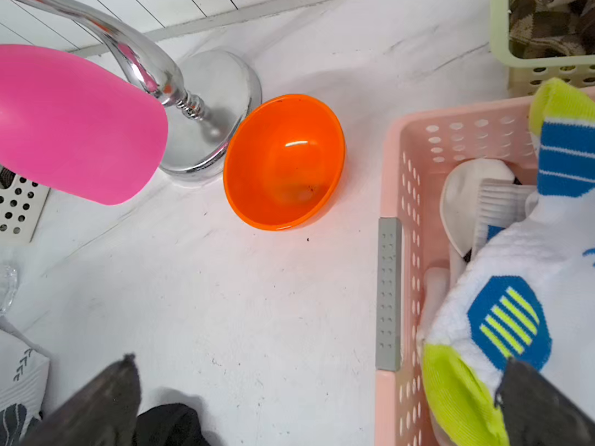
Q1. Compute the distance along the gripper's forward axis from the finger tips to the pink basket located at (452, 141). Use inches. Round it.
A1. 7

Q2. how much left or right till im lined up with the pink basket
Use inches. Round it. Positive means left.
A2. -4

